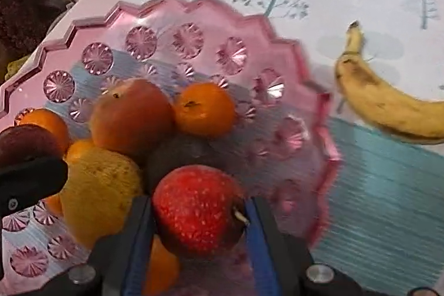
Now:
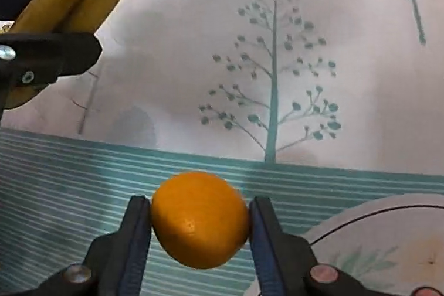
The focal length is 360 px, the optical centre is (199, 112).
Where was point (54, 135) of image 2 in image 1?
hidden
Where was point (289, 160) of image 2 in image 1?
out of view
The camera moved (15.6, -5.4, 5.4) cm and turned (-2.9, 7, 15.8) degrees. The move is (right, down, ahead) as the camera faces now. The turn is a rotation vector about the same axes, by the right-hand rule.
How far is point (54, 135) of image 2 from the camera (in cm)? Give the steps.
Same point in image 1: hidden, so can't triangulate
Estimated depth ≈ 24.3 cm
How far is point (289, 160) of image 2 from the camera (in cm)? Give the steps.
Same point in image 1: out of view, so can't triangulate
Estimated depth ≈ 19.5 cm
